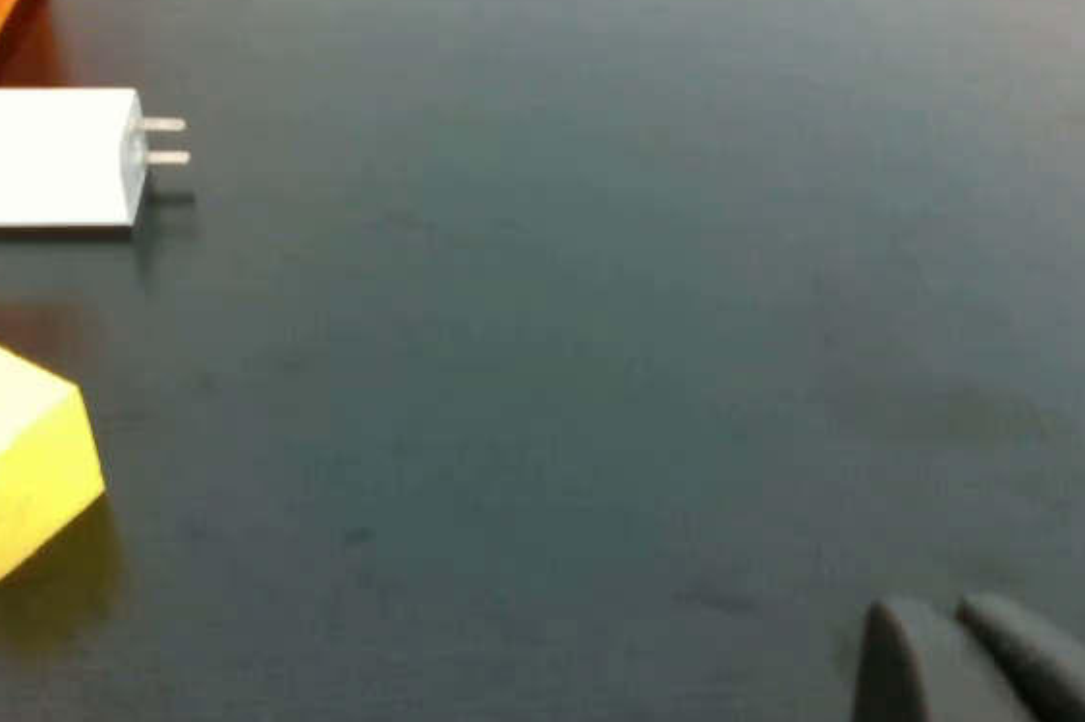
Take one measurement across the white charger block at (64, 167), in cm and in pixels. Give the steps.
Real size ≈ 4.6 cm
Endpoints: (64, 89), (64, 226)
Size in the image = 226 − 89 = 137 px
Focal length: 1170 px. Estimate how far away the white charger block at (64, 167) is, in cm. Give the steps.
Depth = focal length × real size ÷ size in the image = 1170 × 4.6 ÷ 137 = 39.3 cm
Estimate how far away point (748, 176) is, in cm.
41.5
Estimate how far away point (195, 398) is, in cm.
31.9
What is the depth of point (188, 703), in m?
0.247
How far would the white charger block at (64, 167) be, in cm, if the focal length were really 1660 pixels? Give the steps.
Depth = focal length × real size ÷ size in the image = 1660 × 4.6 ÷ 137 = 55.7 cm
